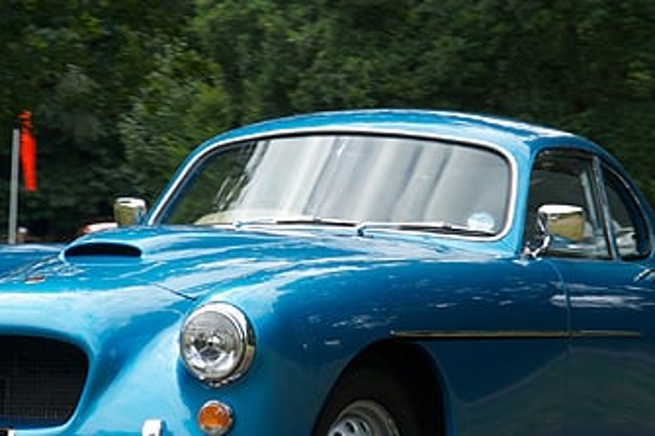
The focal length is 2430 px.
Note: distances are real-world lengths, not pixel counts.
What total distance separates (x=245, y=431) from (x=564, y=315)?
6.52ft

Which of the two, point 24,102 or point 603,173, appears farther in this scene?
point 24,102

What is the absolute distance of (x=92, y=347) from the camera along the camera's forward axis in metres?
7.78

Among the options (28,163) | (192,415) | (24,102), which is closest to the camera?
(192,415)

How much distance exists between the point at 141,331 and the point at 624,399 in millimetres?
2516

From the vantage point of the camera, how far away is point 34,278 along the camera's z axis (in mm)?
8238

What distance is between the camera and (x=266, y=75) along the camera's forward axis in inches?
2188

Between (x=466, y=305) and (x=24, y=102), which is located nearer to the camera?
(x=466, y=305)

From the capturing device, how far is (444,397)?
8.34m

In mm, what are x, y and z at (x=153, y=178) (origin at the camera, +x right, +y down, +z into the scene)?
(-5453, -1220, 76510)

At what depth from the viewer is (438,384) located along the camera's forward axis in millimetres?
8344

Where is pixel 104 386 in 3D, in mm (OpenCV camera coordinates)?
(-711, 536, 7756)

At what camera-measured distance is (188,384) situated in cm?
763

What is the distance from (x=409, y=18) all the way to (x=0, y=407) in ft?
150

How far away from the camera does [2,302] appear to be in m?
8.03

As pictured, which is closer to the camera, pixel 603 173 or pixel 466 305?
pixel 466 305

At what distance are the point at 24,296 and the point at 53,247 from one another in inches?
49.6

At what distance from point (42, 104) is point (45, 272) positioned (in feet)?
41.0

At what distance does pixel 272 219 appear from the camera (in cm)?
926

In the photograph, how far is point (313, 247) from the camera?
27.7ft

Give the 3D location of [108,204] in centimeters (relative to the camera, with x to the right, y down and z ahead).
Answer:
(-714, -44, 7957)

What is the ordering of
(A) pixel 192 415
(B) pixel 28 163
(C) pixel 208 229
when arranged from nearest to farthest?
(A) pixel 192 415
(C) pixel 208 229
(B) pixel 28 163

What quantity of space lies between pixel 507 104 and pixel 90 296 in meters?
46.4
